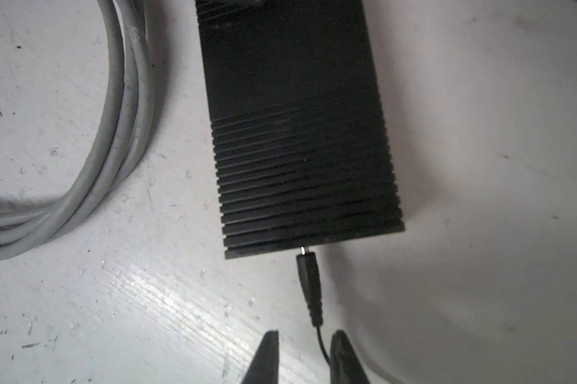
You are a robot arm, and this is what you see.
Q: What's the gripper-frame vertical offset between the gripper's line and the ribbed black block @ (304,169)?
A: That's 45 millimeters up, gripper frame.
Q: How far does the camera sit from the ribbed black block @ (304,169)?
A: Depth: 104 millimeters.
